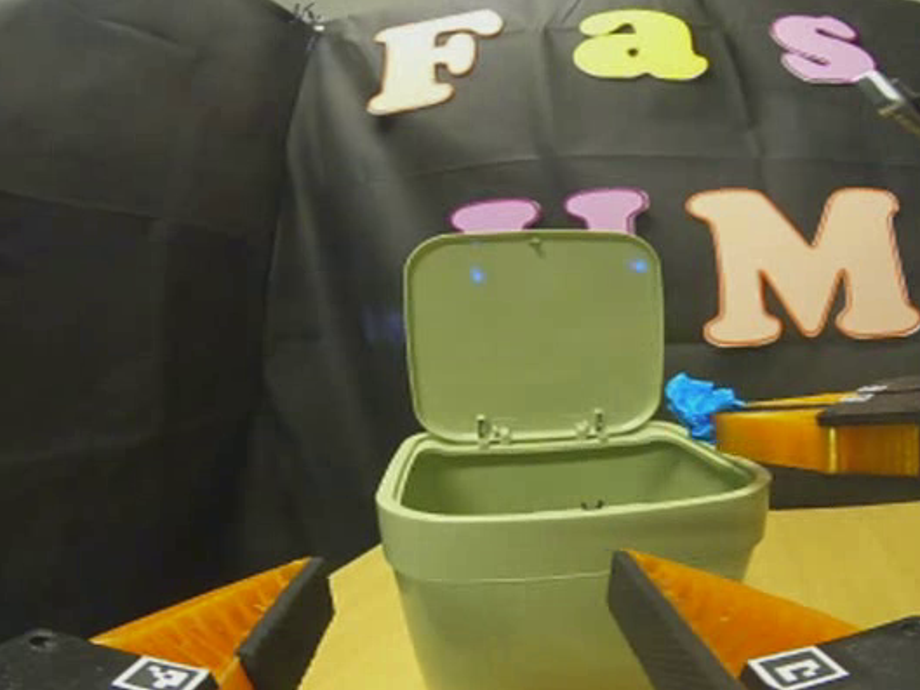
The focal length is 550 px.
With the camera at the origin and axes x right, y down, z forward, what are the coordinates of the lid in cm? (4.8, -4.0, 40.4)
